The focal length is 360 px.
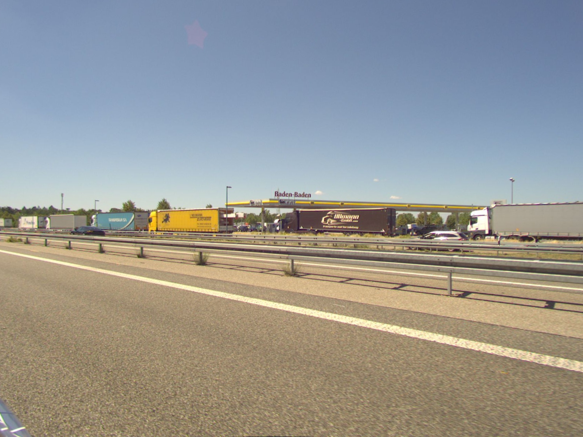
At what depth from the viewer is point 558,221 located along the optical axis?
35.3m

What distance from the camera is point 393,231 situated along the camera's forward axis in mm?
45860

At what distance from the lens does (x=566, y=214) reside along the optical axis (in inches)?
1373

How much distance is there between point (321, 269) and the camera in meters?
11.4

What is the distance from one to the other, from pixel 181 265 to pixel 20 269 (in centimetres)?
499

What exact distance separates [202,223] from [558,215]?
38137mm

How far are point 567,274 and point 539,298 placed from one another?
1282 mm

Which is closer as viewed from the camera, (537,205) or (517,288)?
(517,288)

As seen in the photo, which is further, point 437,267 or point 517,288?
point 517,288

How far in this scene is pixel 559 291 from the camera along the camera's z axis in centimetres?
767

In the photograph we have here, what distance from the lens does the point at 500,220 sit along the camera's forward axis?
1524 inches

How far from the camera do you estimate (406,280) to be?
912cm

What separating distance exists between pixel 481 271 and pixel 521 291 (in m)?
1.94

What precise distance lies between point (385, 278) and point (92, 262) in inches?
404

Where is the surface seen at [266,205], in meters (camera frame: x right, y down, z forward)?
(-3.93, -2.05, 57.65)

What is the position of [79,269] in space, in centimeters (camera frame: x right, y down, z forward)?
(-657, 154, 1101)

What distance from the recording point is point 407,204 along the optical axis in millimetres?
67104

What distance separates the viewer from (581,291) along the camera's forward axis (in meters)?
7.78

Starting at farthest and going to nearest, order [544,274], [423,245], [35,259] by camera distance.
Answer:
1. [423,245]
2. [35,259]
3. [544,274]

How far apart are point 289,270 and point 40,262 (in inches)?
375

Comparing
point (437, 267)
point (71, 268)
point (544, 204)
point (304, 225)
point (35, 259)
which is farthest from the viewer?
point (304, 225)

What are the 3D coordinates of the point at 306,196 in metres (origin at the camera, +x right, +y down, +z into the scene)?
(2.52, -3.58, 60.35)

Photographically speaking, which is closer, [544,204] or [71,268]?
[71,268]
